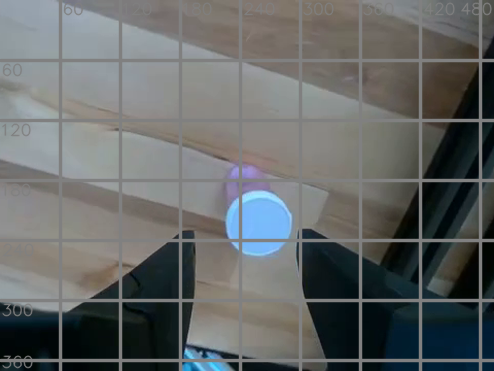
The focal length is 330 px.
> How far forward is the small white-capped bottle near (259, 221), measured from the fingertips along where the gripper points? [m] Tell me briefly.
I'd say 0.019 meters.
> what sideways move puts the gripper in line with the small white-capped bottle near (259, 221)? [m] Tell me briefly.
My estimate is 0.005 meters right.
